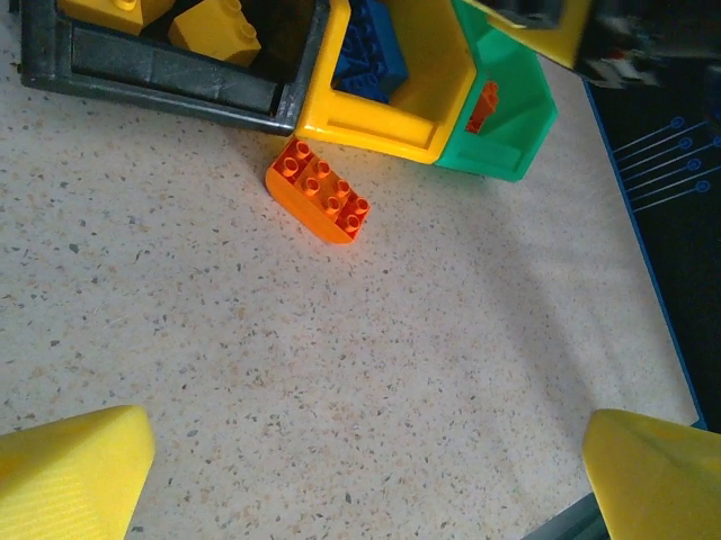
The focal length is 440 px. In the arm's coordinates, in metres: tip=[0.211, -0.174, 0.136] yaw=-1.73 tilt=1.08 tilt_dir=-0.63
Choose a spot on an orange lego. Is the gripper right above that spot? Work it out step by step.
Orange lego: pixel (301, 180)
Going straight down, the gripper lands at: (171, 447)
Offset right in the image ≈ 0.039 m
Offset up in the image ≈ 0.140 m
Image right, in the arm's axes = (cos(yaw), sin(yaw)) = (cos(-1.73), sin(-1.73)) = (-0.159, -0.987)
Image up, in the arm's axes = (-sin(yaw), cos(yaw)) = (0.987, -0.159)
Move = offset right * image right + offset up * image up = 0.039 * (-0.159, -0.987) + 0.140 * (0.987, -0.159) = (0.132, -0.061) m
Goal = tip + move = (0.211, -0.174) + (0.132, -0.061) = (0.343, -0.235) m
Distance to move = sqrt(0.132^2 + (-0.061)^2) = 0.145 m
Lined up (within 0.02 m)? 0.145 >= 0.02, so no
